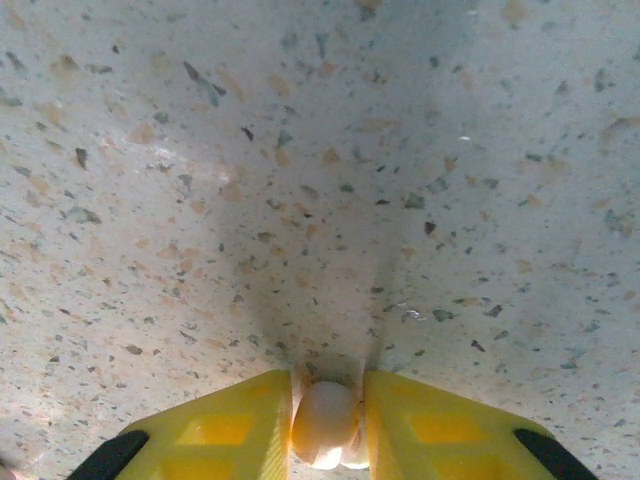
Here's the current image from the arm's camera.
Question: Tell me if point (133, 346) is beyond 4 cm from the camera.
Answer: Yep.

